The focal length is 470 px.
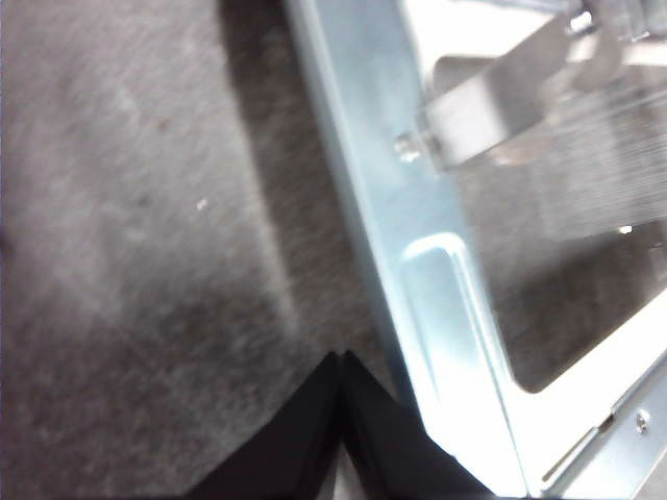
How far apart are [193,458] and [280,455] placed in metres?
0.042

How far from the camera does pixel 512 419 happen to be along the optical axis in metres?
0.108

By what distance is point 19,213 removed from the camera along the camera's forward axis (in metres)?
0.096

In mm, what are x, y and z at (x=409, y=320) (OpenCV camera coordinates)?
(14, 14, 95)

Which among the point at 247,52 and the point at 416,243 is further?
the point at 247,52

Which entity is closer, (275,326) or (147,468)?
(147,468)

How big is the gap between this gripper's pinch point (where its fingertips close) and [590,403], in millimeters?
71

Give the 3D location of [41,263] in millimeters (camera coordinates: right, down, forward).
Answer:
(-61, 3, 97)

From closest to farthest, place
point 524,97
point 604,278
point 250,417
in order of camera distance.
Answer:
point 524,97 < point 250,417 < point 604,278

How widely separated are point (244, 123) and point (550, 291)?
14.5 cm

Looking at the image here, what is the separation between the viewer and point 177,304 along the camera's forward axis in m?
0.111

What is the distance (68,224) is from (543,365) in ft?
0.564

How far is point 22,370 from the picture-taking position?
0.092 metres

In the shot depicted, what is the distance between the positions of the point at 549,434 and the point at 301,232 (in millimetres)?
84

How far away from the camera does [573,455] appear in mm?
125

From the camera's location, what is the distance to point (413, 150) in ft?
0.335

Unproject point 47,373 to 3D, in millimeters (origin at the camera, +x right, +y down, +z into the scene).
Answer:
(-58, 24, 94)

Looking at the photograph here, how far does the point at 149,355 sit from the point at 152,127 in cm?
5.4

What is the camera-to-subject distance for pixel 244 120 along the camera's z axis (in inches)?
5.09

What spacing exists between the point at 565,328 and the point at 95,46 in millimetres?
196

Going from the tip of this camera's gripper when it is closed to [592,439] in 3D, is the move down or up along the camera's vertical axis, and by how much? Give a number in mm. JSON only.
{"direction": "down", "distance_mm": 22}

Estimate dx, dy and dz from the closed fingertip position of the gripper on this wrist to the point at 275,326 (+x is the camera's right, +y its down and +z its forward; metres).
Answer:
(-0.018, -0.010, 0.002)

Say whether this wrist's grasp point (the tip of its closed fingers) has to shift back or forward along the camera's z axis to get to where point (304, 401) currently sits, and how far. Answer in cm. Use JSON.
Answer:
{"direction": "back", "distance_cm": 2.9}

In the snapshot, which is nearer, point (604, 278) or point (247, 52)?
point (247, 52)

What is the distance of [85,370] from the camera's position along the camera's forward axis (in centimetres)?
9.8

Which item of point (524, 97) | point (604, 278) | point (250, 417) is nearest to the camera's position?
point (524, 97)

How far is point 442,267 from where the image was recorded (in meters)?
0.102
